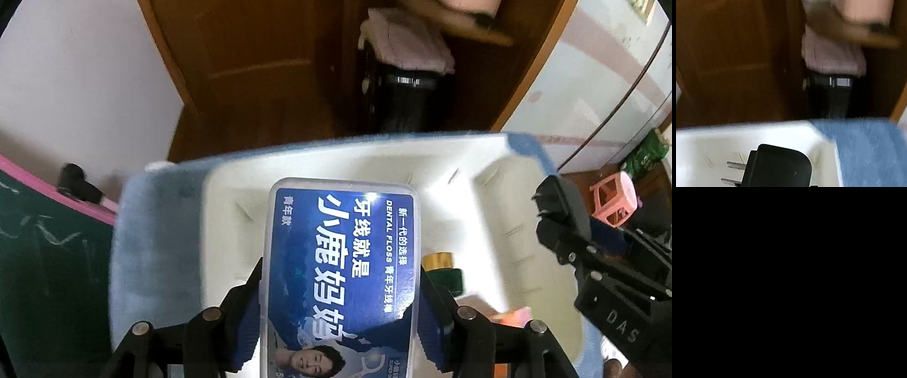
camera range to the blue cloth at [872, 170]:
27 cm.
the spot at [699, 46] distance to camera:
115 cm.
camera proximity the spot at [750, 2] vs the spot at [679, 80]:
The spot at [750, 2].
the spot at [720, 101] z distance from camera:
134 cm.
the spot at [772, 184] → the spot at [746, 43] length:
116 cm.
